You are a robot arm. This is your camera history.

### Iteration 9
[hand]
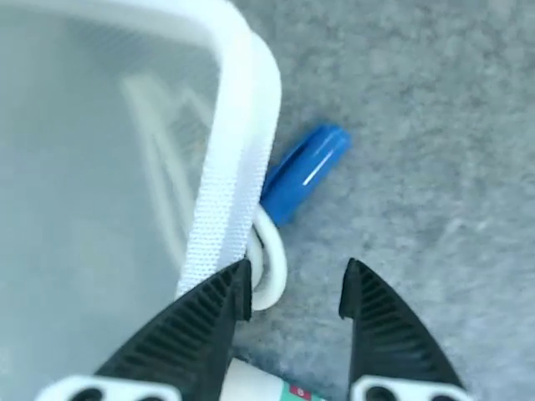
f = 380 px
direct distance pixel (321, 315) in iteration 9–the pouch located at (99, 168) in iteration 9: 4.2 inches

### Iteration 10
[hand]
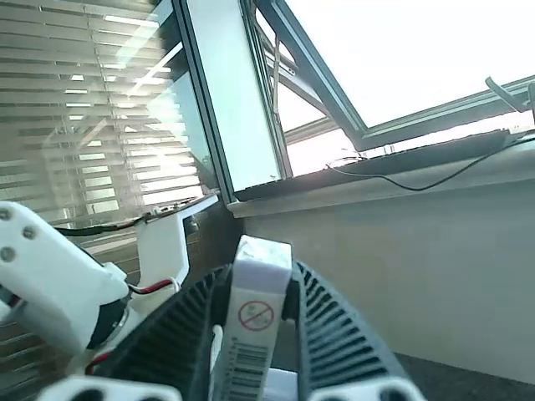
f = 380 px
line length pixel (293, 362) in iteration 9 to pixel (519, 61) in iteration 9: 5.6 inches

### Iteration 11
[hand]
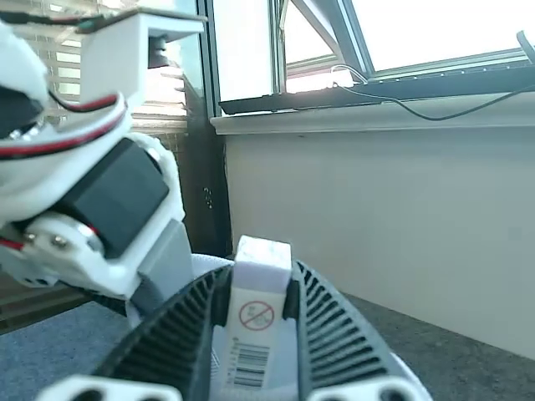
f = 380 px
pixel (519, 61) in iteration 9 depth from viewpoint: 5.3 inches
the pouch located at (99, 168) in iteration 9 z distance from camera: 5.9 inches
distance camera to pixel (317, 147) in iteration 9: 5.4 inches
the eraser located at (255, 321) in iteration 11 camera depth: 4.8 inches
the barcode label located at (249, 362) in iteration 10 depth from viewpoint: 5.0 inches
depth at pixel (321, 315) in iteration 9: 5.9 inches
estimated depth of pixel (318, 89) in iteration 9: 5.5 inches
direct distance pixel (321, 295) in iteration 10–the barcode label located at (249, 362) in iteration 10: 1.5 inches
